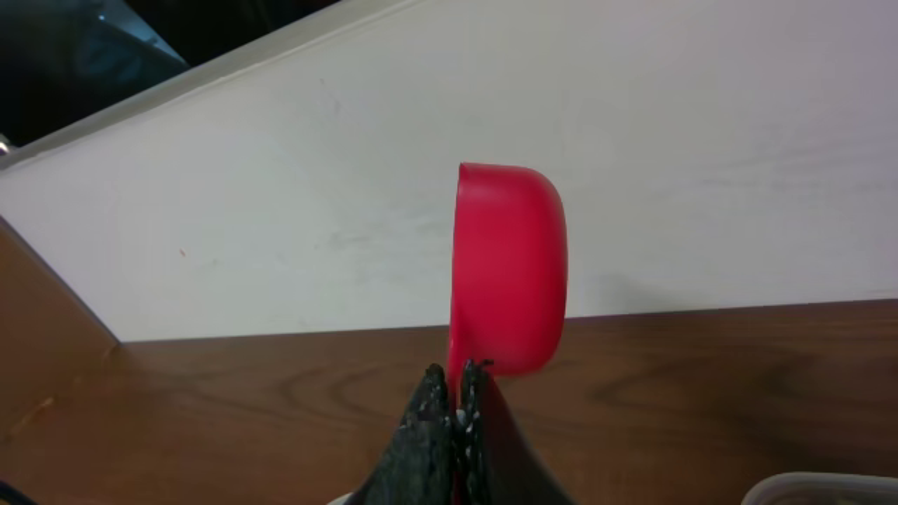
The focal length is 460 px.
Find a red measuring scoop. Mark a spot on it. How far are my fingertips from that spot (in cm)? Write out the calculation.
Where the fingertips would meet: pixel (443, 417), depth ≈ 9.5 cm
Red measuring scoop: pixel (510, 250), depth ≈ 10.3 cm
Ahead = object depth - fingertip depth = 10.3 - 9.5 = 0.8 cm
Right of the fingertips ≈ 1.5 cm
Down from the fingertips ≈ -3.5 cm
Distance = sqrt(ahead^2 + right^2 + down^2) = sqrt(0.8^2 + 1.5^2 + (-3.5)^2) = 3.9 cm
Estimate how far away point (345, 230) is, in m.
0.55
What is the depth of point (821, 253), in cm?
40.3
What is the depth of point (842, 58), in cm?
32.5
